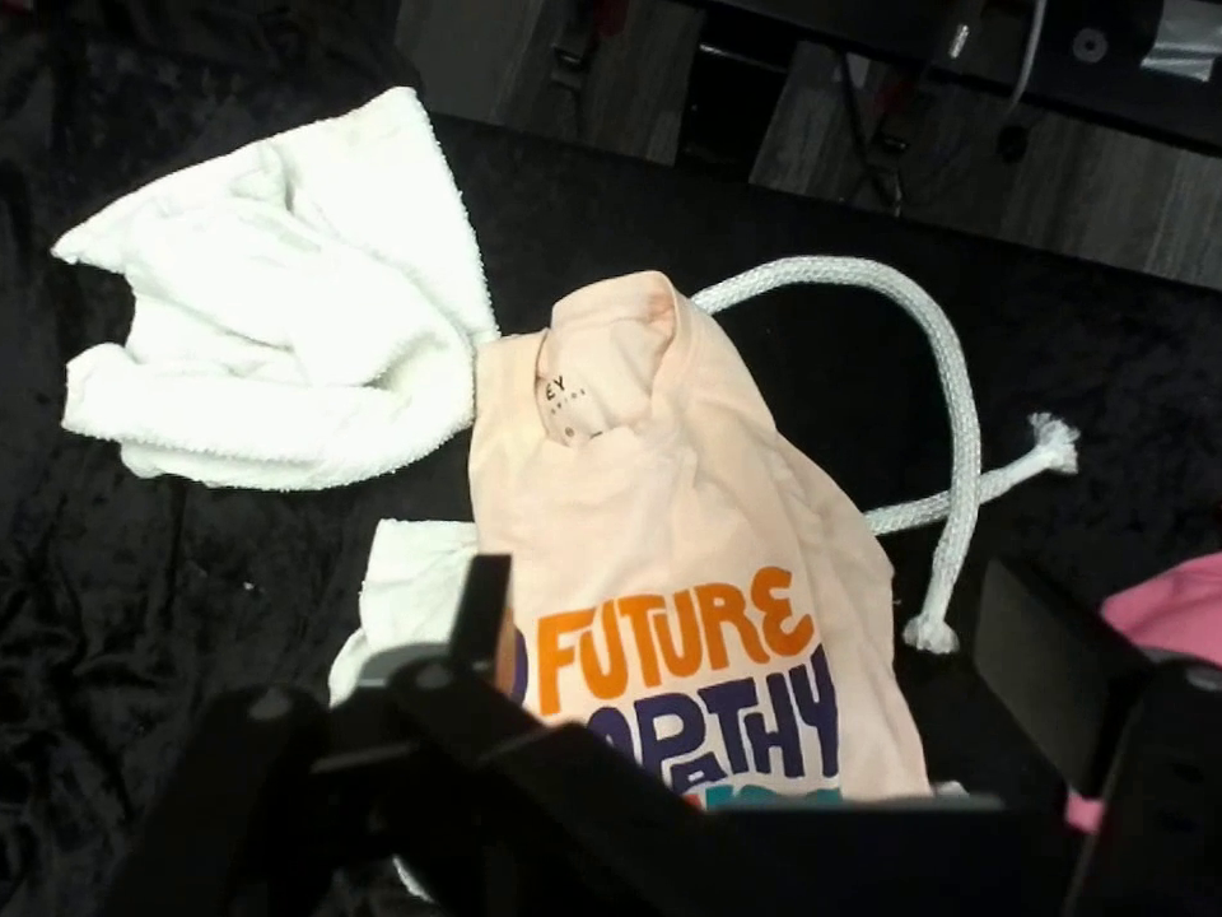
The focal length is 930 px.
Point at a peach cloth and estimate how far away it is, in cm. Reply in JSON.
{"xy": [700, 564], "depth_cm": 42.6}
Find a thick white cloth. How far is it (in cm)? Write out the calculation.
Location: (287, 380)
Endpoints: (67, 405), (476, 247)
Size in the image = sqrt((476 - 67)**2 + (405 - 247)**2) = 438 px
Actual size ~ 22.8 cm
Depth = focal length * actual size / size in the image = 930 * 22.8 / 438 = 48.4 cm
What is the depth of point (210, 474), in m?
0.487
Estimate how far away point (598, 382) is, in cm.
44.3
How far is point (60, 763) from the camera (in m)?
0.498
